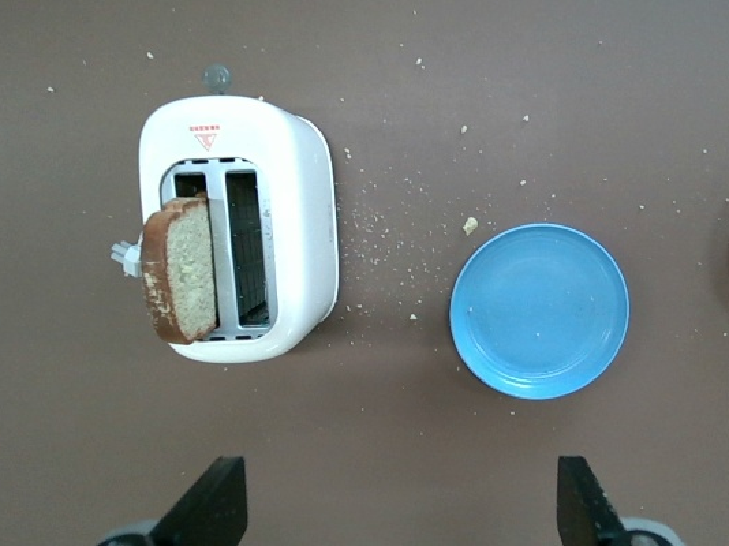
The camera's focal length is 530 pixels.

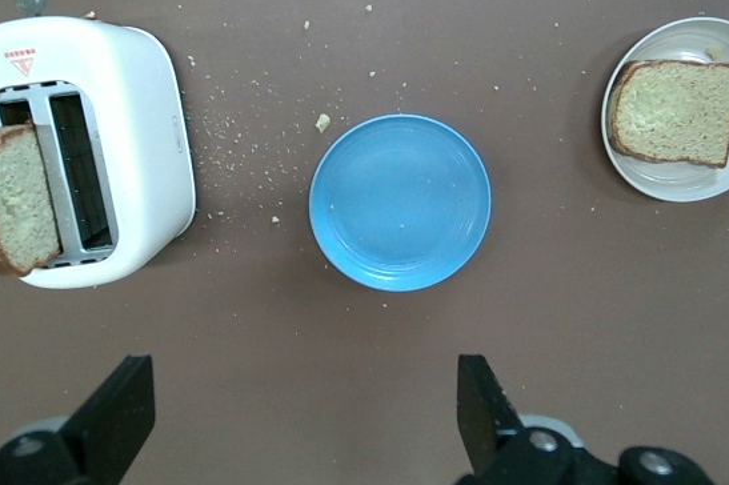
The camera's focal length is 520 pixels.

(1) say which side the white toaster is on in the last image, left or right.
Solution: left
